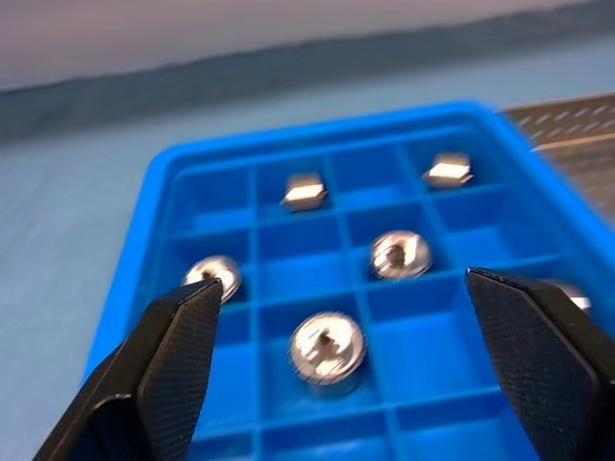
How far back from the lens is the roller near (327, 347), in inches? 7.0 in
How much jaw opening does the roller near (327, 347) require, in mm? 35 mm
